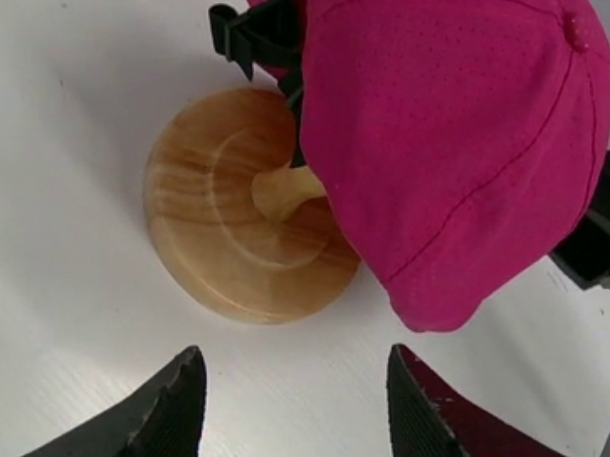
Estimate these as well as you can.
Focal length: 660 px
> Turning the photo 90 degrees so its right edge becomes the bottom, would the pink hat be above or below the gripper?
below
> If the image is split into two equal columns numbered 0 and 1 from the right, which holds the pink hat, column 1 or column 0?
column 0
